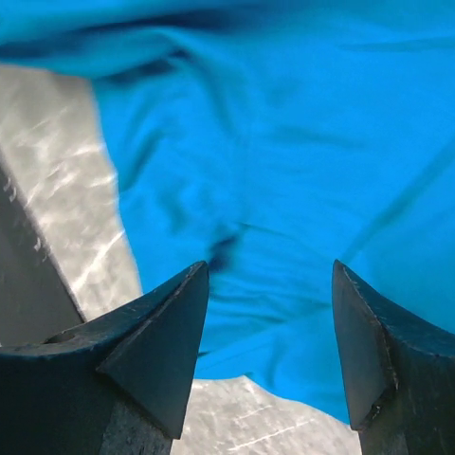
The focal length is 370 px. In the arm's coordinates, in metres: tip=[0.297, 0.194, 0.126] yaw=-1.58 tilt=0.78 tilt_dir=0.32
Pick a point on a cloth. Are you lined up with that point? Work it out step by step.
Cloth: pixel (392, 137)
Where the gripper would land if lowered vertically: (325, 230)
Gap right in the image ≈ 0.041 m
Gap up in the image ≈ 0.059 m
Image right, in the arm's axes = (cos(yaw), sin(yaw)) = (cos(-1.58), sin(-1.58)) = (-0.009, -1.000)
Image up, in the arm's axes = (-sin(yaw), cos(yaw)) = (1.000, -0.009)
Move = gap right * image right + gap up * image up = 0.041 * (-0.009, -1.000) + 0.059 * (1.000, -0.009) = (0.059, -0.042) m
Goal = tip + move = (0.297, 0.194) + (0.059, -0.042) = (0.356, 0.152) m
Length of the move = sqrt(0.059^2 + (-0.042)^2) = 0.072 m
Lined up (within 0.02 m)? 0.072 >= 0.02, so no
